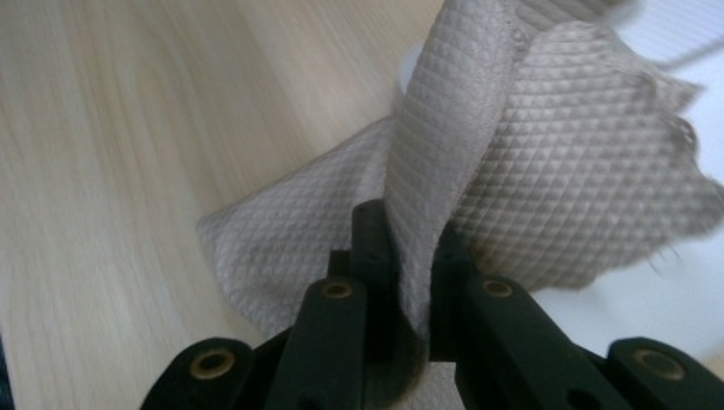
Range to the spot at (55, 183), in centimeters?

About 13.1 centimeters.

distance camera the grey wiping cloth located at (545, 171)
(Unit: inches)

About 3.6 inches.

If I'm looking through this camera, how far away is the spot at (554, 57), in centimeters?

About 9.0 centimeters.

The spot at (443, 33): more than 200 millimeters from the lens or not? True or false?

False.

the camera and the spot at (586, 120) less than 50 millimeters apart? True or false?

False.

